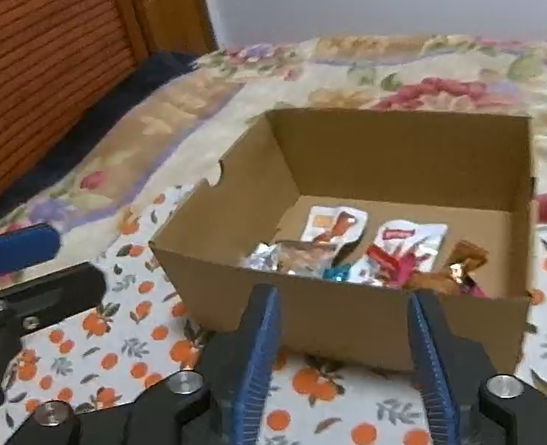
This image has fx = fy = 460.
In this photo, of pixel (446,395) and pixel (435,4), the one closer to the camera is pixel (446,395).
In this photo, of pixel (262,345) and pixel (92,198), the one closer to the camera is pixel (262,345).
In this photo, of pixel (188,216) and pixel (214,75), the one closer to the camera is pixel (188,216).
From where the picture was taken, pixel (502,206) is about 0.470 m away.
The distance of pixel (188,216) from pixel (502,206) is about 0.343 m.
